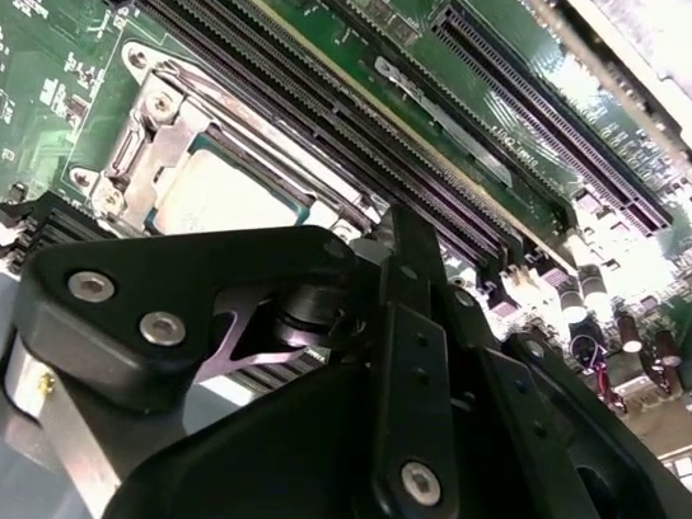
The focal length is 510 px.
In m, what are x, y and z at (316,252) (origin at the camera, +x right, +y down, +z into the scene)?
(-0.006, -0.001, 0.111)

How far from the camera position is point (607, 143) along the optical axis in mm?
141

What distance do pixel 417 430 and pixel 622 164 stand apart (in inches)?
4.23

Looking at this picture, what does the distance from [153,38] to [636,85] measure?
0.429 ft

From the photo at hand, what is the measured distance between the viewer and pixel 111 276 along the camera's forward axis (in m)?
0.079

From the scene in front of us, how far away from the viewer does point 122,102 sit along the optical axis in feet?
0.534

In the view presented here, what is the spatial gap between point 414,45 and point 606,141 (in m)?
0.061

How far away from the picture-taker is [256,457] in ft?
0.217

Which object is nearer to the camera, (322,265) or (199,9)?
(322,265)

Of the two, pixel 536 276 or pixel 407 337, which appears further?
pixel 536 276

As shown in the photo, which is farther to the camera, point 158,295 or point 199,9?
point 199,9

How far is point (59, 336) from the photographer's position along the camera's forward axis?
0.071 m

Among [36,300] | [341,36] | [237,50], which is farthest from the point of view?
[237,50]

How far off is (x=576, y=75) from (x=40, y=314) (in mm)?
131

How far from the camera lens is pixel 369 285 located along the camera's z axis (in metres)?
0.118

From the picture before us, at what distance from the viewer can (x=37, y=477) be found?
183 mm

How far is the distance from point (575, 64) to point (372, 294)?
3.18 inches

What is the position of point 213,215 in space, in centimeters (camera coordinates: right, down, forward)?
(-4.5, -1.5, 17.5)

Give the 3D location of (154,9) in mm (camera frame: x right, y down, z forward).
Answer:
(-52, -68, 138)

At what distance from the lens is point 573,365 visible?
7.79 inches

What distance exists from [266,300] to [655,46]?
0.080 m

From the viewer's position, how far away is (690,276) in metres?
0.163

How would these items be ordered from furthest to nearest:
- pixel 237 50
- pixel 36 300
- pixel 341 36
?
1. pixel 237 50
2. pixel 341 36
3. pixel 36 300
